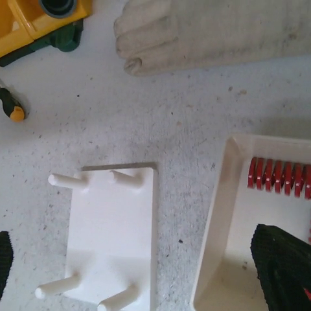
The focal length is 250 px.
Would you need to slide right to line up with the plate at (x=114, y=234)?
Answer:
Nope.
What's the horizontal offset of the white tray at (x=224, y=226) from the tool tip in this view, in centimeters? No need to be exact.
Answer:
9 right
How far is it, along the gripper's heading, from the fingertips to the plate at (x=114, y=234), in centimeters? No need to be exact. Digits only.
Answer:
15
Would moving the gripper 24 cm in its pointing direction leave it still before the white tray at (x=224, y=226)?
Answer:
Nope.
